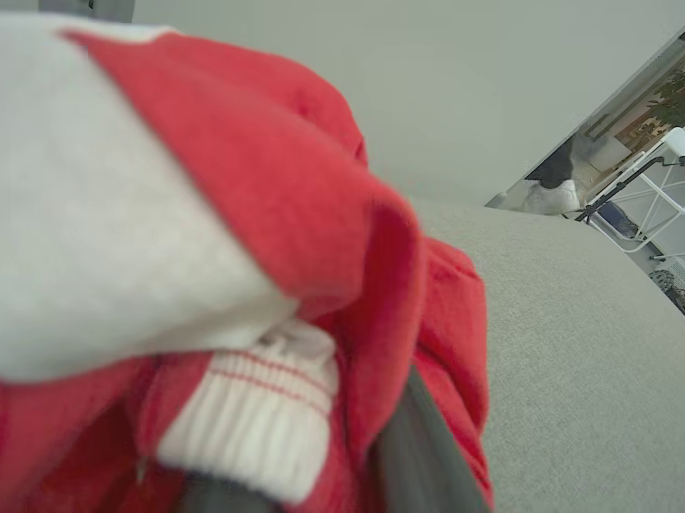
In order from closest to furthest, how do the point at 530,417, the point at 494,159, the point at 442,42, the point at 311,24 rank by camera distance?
the point at 530,417
the point at 311,24
the point at 442,42
the point at 494,159

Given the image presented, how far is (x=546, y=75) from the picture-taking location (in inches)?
26.82

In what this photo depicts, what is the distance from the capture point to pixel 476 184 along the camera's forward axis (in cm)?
89.1

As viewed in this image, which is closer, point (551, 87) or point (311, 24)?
point (311, 24)

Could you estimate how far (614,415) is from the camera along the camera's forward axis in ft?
0.834

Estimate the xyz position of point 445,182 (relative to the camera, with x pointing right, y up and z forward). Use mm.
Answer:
(235, 168, 831)

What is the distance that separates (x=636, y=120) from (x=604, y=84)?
10.885 ft

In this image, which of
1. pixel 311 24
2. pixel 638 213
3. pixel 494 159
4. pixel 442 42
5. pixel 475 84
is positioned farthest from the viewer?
pixel 638 213

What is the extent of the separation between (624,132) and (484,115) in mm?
3544

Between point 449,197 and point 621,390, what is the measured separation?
0.656 meters

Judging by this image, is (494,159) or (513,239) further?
(494,159)

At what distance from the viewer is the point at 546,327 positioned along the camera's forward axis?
0.298 m

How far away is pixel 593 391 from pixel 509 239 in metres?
0.191

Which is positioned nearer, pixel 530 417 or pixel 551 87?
pixel 530 417

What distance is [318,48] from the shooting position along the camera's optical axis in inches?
18.59

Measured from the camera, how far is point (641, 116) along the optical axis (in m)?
3.211

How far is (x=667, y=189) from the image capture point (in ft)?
7.304

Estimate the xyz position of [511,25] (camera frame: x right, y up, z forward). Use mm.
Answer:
(258, 354, 566)

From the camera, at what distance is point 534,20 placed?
57.6 centimetres

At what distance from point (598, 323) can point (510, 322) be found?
6.09 inches

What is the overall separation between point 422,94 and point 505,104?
0.677 ft

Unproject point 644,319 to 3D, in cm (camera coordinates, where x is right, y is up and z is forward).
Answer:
(38.0, -7.9, 44.6)

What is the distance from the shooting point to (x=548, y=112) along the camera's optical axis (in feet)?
2.546
